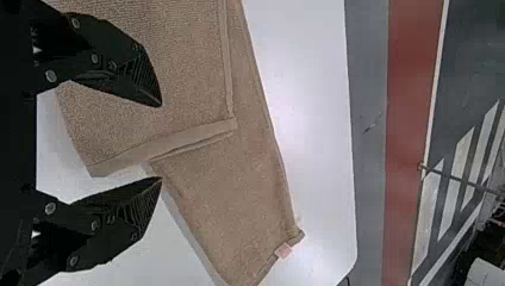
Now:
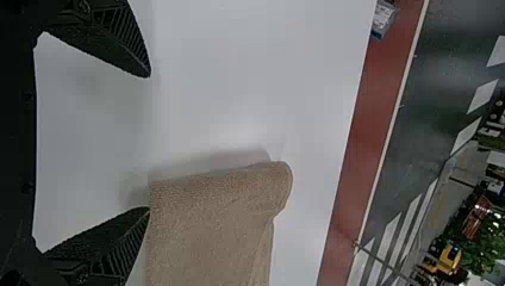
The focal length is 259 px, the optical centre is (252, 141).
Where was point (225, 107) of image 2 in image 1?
out of view
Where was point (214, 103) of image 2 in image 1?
out of view
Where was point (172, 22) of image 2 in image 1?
out of view
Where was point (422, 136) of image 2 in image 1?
[490, 27]
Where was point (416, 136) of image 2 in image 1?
[481, 28]
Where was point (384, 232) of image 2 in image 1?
[455, 152]
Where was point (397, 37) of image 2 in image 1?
out of view
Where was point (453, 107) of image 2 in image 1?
out of view
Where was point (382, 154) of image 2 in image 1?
[438, 56]
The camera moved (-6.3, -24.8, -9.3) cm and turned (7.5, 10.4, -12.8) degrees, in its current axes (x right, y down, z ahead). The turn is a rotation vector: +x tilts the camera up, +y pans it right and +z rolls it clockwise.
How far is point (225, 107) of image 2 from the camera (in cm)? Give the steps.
Same point in image 1: out of view, so can't triangulate
Estimated depth ≈ 27.6 cm
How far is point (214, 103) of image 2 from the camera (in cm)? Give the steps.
Same point in image 1: out of view, so can't triangulate
Estimated depth ≈ 26.6 cm
